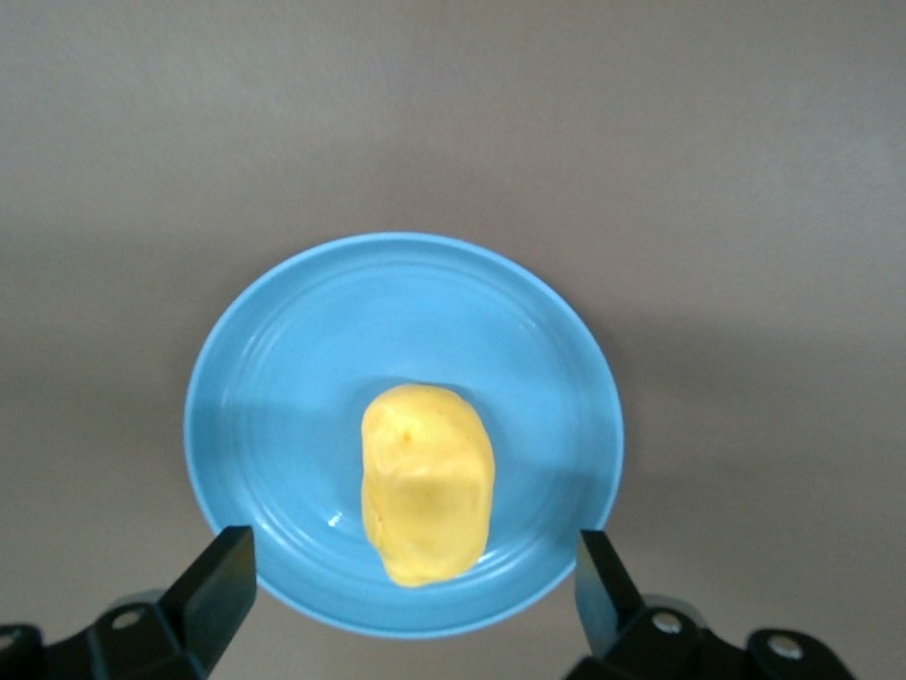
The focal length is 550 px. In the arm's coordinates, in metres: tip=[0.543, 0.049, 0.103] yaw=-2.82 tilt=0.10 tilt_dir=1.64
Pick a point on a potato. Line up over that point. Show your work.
Potato: at (426, 445)
Where the gripper would land: (432, 454)
Gap right in the image: about -0.003 m
Gap up in the image: about 0.003 m
Image right, in the arm's axes = (cos(yaw), sin(yaw)) = (cos(-2.82), sin(-2.82)) = (-0.949, -0.316)
Image up, in the arm's axes = (-sin(yaw), cos(yaw)) = (0.316, -0.949)
Move = gap right * image right + gap up * image up = -0.003 * (-0.949, -0.316) + 0.003 * (0.316, -0.949) = (0.004, -0.002) m
Goal = tip + move = (0.543, 0.049) + (0.004, -0.002) = (0.547, 0.047) m
Length of the move = sqrt(0.004^2 + (-0.002)^2) = 0.004 m
Lined up before moving (within 0.02 m)? 0.004 < 0.02, so yes
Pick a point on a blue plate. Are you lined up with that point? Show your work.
Blue plate: at (363, 315)
Where the gripper would land: (432, 454)
Gap right in the image: about -0.033 m
Gap up in the image: about 0.052 m
Image right, in the arm's axes = (cos(yaw), sin(yaw)) = (cos(-2.82), sin(-2.82)) = (-0.949, -0.316)
Image up, in the arm's axes = (-sin(yaw), cos(yaw)) = (0.316, -0.949)
Move = gap right * image right + gap up * image up = -0.033 * (-0.949, -0.316) + 0.052 * (0.316, -0.949) = (0.048, -0.039) m
Goal = tip + move = (0.543, 0.049) + (0.048, -0.039) = (0.591, 0.010) m
Length of the move = sqrt(0.048^2 + (-0.039)^2) = 0.062 m
Lined up (within 0.02 m)? 0.062 >= 0.02, so no
